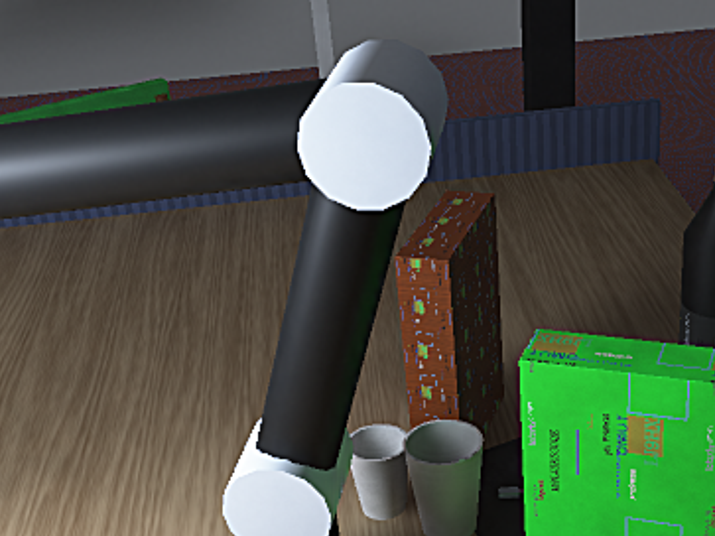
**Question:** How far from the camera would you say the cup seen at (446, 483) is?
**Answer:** 114.5 centimeters

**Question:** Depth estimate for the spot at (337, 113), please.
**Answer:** 84.8 centimeters

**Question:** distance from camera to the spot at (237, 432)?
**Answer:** 141.7 centimeters

